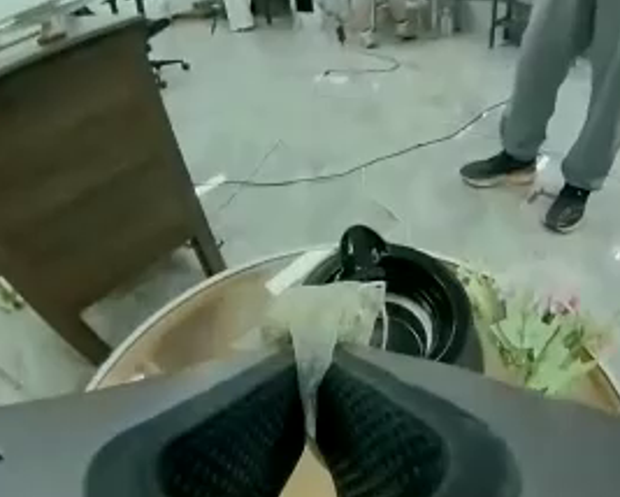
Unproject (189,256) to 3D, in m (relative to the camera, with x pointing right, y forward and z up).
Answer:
(-0.398, 1.141, -0.034)

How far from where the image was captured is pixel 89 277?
752 mm

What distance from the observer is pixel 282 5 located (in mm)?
3488

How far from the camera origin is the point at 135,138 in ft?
2.15

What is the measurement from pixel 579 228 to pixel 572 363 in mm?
936

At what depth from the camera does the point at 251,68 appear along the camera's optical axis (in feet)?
7.58

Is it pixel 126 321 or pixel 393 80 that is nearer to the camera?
pixel 126 321

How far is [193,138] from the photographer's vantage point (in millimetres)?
1698

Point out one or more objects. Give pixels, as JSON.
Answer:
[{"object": "tea bag", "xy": [328, 333]}, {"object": "teapot", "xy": [416, 307]}]

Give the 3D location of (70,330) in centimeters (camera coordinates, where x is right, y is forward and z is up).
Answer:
(-57.8, 77.8, -22.2)

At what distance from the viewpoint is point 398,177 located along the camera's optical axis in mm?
1281

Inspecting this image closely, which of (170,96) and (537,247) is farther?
(170,96)

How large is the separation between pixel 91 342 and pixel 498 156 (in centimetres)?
140.1

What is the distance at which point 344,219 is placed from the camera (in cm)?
117.6

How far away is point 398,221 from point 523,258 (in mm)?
406

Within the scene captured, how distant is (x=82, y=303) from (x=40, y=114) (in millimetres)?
454

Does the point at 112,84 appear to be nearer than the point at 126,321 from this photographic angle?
Yes

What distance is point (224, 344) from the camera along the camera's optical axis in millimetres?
436
